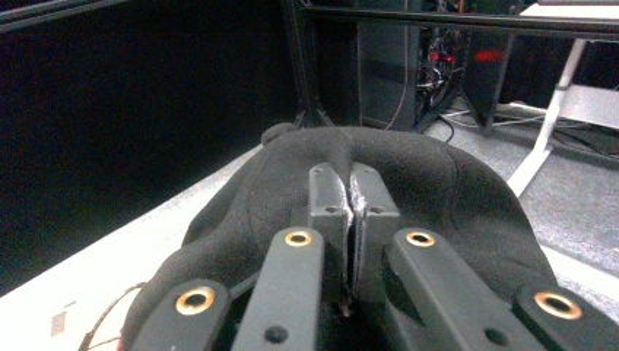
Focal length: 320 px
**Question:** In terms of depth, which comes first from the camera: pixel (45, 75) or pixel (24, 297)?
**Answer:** pixel (45, 75)

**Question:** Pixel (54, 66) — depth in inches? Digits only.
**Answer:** 38.6

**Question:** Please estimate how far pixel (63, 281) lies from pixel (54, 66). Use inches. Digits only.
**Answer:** 30.7

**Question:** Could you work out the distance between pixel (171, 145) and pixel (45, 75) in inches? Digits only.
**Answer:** 19.0

